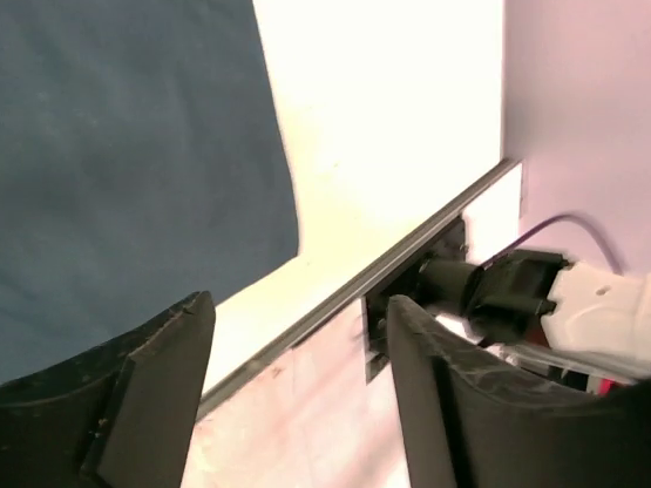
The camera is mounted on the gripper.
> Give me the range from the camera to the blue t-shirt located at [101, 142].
210 mm
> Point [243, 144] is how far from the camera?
273 mm
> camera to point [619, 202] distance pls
620 mm
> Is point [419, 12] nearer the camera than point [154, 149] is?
No
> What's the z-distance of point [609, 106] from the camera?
571 mm
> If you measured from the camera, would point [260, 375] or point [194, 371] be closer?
Point [194, 371]
